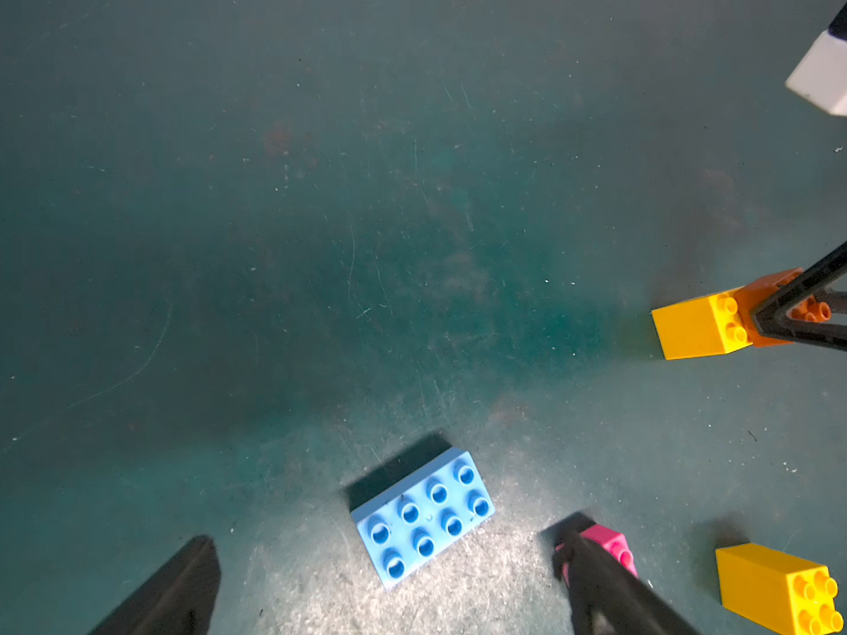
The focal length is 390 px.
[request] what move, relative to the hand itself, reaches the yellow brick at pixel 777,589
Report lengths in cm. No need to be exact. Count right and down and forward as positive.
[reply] [+21, +12, +7]
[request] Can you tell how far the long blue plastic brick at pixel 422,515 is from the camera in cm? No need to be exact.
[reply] 18
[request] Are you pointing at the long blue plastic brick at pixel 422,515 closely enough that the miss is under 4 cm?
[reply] nope
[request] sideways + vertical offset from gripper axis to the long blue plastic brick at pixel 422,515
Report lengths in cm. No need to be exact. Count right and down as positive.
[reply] [+1, +6]
